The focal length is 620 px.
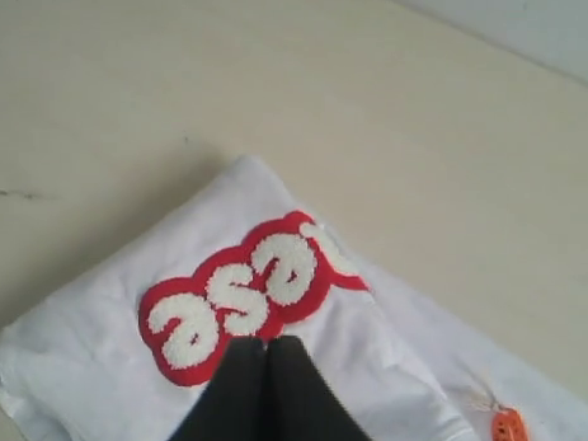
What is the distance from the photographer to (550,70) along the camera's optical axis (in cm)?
50.5

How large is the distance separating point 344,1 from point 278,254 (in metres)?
0.267

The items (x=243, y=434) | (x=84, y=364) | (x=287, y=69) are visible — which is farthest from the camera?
(x=287, y=69)

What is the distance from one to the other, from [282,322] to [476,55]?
11.01 inches

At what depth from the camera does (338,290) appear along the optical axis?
0.409 m

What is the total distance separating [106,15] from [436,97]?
1.012 ft

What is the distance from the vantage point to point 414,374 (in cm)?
39.3

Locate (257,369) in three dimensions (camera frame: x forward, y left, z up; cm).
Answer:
(10.1, 0.6, -2.4)

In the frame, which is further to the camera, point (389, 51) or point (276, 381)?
point (389, 51)

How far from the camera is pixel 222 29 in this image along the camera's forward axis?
55.2cm

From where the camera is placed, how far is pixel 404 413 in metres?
0.383

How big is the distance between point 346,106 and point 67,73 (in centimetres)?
24.4

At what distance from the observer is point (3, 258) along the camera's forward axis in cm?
45.2

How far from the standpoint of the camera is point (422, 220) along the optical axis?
1.460 feet

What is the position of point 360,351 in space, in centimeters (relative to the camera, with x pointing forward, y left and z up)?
(39.9, -4.1, -8.2)

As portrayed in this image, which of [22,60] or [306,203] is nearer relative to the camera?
[306,203]

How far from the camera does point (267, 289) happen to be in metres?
0.405

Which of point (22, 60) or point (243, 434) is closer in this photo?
point (243, 434)

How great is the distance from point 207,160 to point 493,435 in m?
0.271

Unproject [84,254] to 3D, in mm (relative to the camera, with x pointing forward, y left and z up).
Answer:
(449, 152, -25)

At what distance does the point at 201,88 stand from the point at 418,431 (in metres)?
0.313

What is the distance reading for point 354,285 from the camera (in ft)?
1.348

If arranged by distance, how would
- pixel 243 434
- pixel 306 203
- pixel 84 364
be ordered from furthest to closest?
pixel 306 203, pixel 84 364, pixel 243 434
